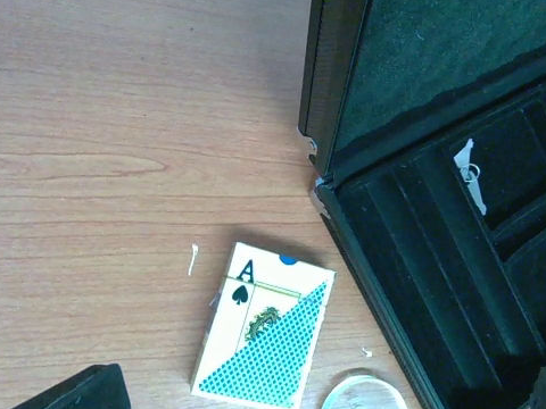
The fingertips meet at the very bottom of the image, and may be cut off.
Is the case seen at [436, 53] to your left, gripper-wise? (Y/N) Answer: N
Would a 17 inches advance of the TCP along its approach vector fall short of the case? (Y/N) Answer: N
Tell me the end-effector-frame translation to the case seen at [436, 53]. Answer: right 2.3 inches / up 2.3 inches / forward 7.5 inches
